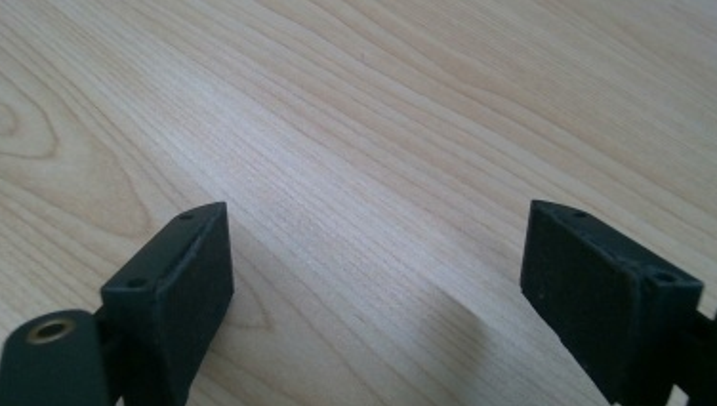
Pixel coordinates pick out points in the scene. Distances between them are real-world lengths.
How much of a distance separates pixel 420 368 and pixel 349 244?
37 mm

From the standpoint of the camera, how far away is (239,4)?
0.16 metres

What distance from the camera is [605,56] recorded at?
203mm

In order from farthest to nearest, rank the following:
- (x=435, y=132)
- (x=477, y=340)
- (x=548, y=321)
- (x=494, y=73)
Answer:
1. (x=494, y=73)
2. (x=435, y=132)
3. (x=477, y=340)
4. (x=548, y=321)

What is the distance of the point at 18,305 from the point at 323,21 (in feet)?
0.46

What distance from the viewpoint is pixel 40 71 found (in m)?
0.12

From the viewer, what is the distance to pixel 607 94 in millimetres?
185

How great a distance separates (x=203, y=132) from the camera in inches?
4.97

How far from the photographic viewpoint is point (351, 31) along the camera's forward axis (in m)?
0.17

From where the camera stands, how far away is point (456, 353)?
108 millimetres

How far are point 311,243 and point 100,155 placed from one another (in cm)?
6.5

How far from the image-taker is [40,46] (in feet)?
0.43

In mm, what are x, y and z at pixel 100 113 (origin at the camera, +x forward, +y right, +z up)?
(122, -78, 27)

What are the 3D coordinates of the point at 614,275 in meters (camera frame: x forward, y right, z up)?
(0.068, 0.041, -0.012)

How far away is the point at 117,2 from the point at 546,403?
7.49 inches

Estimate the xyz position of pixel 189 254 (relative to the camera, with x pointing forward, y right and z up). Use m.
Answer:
(0.068, -0.028, -0.009)

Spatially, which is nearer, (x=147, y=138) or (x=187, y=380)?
(x=187, y=380)

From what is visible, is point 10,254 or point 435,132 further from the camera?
point 435,132

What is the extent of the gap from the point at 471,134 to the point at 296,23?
0.08m

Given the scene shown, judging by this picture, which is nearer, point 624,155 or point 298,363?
point 298,363

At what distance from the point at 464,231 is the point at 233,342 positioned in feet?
0.24

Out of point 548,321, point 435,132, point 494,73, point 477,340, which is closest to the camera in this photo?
point 548,321

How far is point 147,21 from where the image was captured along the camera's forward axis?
14.6cm
